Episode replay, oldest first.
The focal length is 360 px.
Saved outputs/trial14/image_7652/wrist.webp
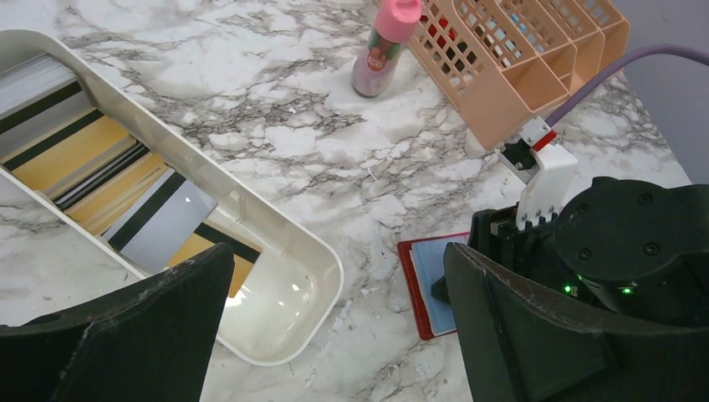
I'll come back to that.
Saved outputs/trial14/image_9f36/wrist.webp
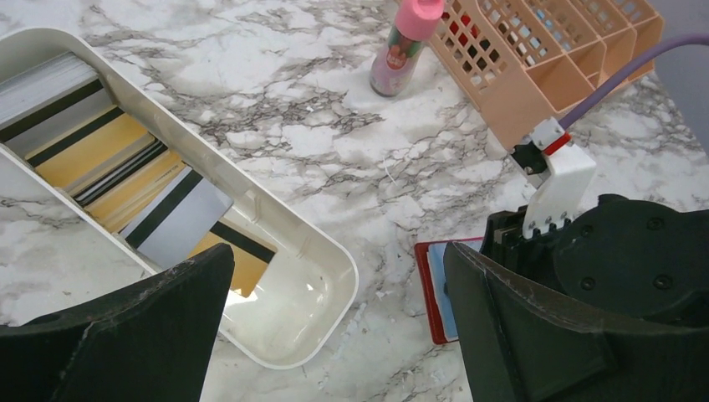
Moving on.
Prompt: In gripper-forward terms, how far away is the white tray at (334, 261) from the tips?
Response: The white tray at (334, 261): 8.5 centimeters.

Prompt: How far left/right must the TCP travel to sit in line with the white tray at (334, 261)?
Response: 1.2 centimeters left or so.

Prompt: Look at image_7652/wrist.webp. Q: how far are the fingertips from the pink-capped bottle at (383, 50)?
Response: 31.1 centimeters in a straight line.

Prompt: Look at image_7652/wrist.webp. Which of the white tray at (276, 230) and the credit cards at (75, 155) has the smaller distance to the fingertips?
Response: My pick is the white tray.

